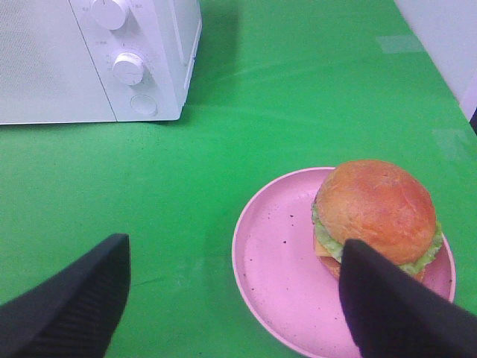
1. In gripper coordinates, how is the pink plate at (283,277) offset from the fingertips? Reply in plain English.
Roughly 1.9 inches to the right, 6.6 inches down and 8.2 inches forward.
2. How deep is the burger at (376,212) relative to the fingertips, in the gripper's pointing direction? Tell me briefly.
The burger at (376,212): 6.5 inches.
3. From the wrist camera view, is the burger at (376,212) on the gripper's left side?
no
